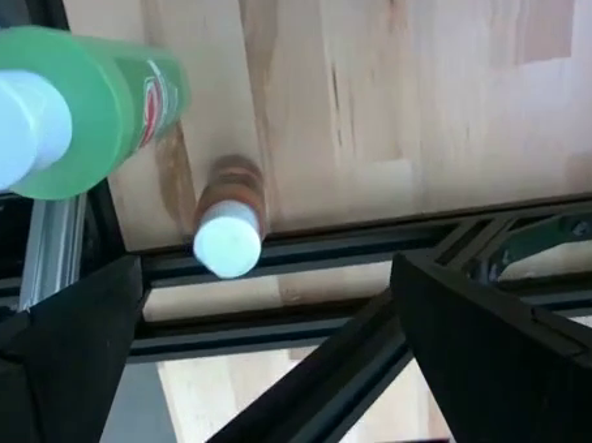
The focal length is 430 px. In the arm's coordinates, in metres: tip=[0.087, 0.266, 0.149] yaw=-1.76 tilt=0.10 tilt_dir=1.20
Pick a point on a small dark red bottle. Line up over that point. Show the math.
Small dark red bottle: at (228, 222)
Spot straight below the gripper: (282, 152)
Error right in the picture ~ -0.019 m
Error up in the picture ~ -0.007 m
Picture right, in the arm's axes = (cos(yaw), sin(yaw)) = (cos(-1.76), sin(-1.76)) = (-0.188, -0.982)
Picture up, in the arm's axes = (-sin(yaw), cos(yaw)) = (0.982, -0.188)
Move = error right * picture right + error up * picture up = -0.019 * (-0.188, -0.982) + (-0.007) * (0.982, -0.188) = (-0.003, 0.020) m
New position = tip + move = (0.087, 0.266) + (-0.003, 0.020) = (0.084, 0.286) m
Length of the move = sqrt((-0.003)**2 + 0.020**2) = 0.02022 m
Lined up before moving (within 0.02 m)? 0.02022 >= 0.02, so no
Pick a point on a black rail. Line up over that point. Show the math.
Black rail: at (343, 253)
Spot straight below the gripper: (282, 152)
Error right in the picture ~ 0.040 m
Error up in the picture ~ -0.059 m
Picture right, in the arm's axes = (cos(yaw), sin(yaw)) = (cos(-1.76), sin(-1.76)) = (-0.188, -0.982)
Picture up, in the arm's axes = (-sin(yaw), cos(yaw)) = (0.982, -0.188)
Move = error right * picture right + error up * picture up = 0.040 * (-0.188, -0.982) + (-0.059) * (0.982, -0.188) = (-0.065, -0.028) m
New position = tip + move = (0.087, 0.266) + (-0.065, -0.028) = (0.022, 0.238) m
Length of the move = sqrt((-0.065)**2 + (-0.028)**2) = 0.071 m
Lined up before moving (within 0.02 m)? 0.071 >= 0.02, so no
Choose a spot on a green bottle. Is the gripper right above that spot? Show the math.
Green bottle: at (63, 104)
Spot straight below the gripper: (282, 152)
Error right in the picture ~ -0.057 m
Error up in the picture ~ 0.042 m
Picture right, in the arm's axes = (cos(yaw), sin(yaw)) = (cos(-1.76), sin(-1.76)) = (-0.188, -0.982)
Picture up, in the arm's axes = (-sin(yaw), cos(yaw)) = (0.982, -0.188)
Move = error right * picture right + error up * picture up = -0.057 * (-0.188, -0.982) + 0.042 * (0.982, -0.188) = (0.052, 0.048) m
New position = tip + move = (0.087, 0.266) + (0.052, 0.048) = (0.139, 0.314) m
Length of the move = sqrt(0.052**2 + 0.048**2) = 0.071 m
Lined up (within 0.02 m)? 0.071 >= 0.02, so no
